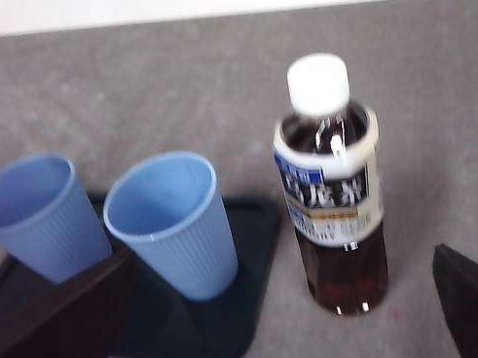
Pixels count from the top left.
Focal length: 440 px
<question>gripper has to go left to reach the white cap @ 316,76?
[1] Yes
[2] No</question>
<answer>2</answer>
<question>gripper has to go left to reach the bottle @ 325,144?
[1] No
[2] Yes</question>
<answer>1</answer>
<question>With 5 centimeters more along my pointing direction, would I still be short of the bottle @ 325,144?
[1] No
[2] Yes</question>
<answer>2</answer>
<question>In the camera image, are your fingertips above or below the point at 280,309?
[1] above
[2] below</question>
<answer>1</answer>
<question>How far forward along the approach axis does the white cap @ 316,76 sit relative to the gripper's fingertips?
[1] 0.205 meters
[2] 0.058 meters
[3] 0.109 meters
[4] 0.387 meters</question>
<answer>3</answer>
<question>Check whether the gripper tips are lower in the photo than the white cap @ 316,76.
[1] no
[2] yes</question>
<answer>2</answer>
